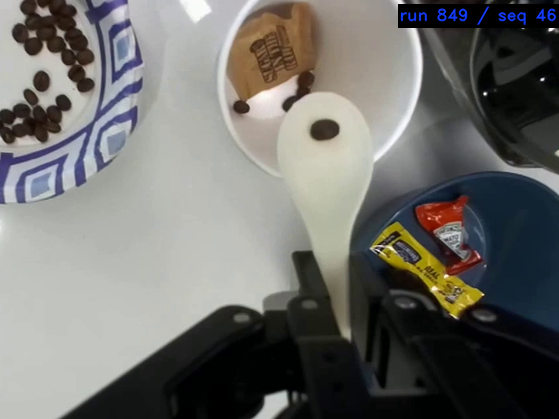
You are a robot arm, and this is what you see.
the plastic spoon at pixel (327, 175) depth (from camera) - 16.8 cm.
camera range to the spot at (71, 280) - 32.2 cm.
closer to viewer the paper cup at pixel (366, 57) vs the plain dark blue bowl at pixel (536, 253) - The paper cup.
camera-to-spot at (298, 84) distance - 30.2 cm.
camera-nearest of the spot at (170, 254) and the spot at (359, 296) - The spot at (359, 296).
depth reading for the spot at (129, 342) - 35.1 cm.
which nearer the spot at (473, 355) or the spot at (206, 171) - The spot at (473, 355).
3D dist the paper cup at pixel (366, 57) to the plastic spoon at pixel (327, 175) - 9.9 cm.
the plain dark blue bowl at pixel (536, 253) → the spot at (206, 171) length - 23.9 cm.
